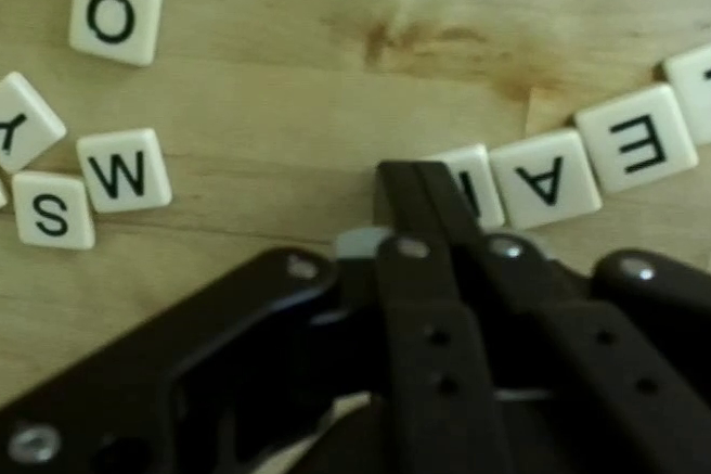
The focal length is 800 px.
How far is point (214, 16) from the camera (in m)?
0.170
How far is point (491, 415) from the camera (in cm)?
8.2
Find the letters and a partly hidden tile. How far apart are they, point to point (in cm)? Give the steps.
Letters: at (53, 212), depth ≈ 19.2 cm
Partly hidden tile: at (482, 184), depth ≈ 17.0 cm
Gap across the image ≈ 9.8 cm
Depth gap = 19.2 - 17.0 = 2.2 cm
Straight-line distance = √(gap across the image² + depth gap²) = √(9.8² + 2.2²) = 10.0 cm
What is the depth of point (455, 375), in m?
0.090
